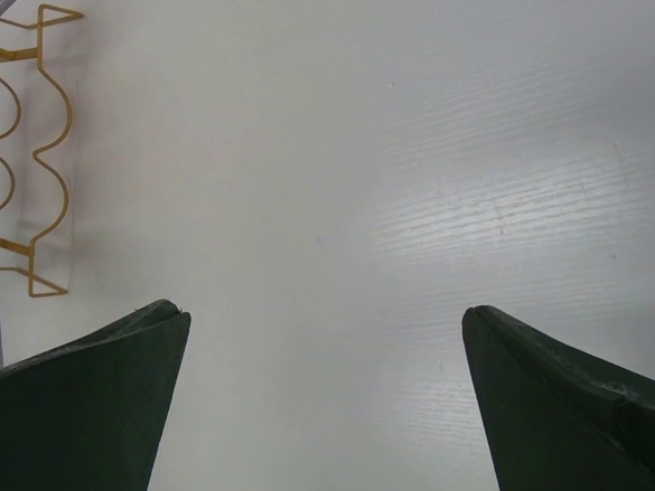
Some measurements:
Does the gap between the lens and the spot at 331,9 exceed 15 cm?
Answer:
yep
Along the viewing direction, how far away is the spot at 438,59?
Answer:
around 32.0 cm
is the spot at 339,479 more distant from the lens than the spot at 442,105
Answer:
yep
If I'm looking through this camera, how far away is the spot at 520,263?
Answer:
around 29.0 cm
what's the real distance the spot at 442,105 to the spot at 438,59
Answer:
around 3.1 cm
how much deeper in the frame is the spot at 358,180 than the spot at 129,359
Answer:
around 25.0 cm
